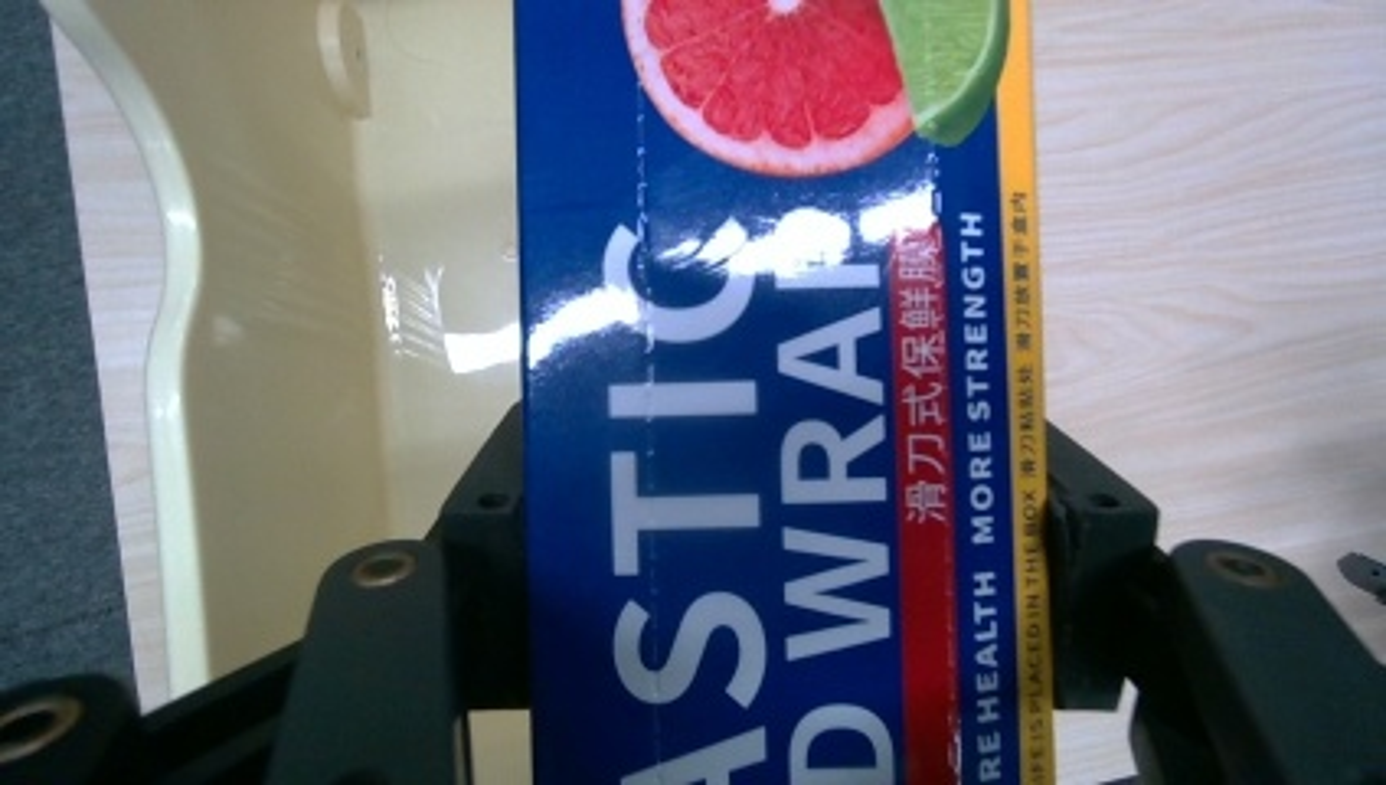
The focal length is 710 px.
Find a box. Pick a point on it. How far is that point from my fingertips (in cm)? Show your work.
Where the fingertips would meet: at (753, 440), depth ≈ 11.4 cm
Box: at (782, 253), depth ≈ 7.2 cm
Ahead = object depth − fingertip depth = 7.2 − 11.4 = -4.2 cm
Right of the fingertips ≈ -0.1 cm
Down from the fingertips ≈ -2.2 cm
Total distance = √(ahead² + right² + down²) = √((-4.2)² + (-0.1)² + (-2.2)²) = 4.7 cm
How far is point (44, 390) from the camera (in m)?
0.997
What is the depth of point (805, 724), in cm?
7.2
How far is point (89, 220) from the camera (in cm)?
33.1
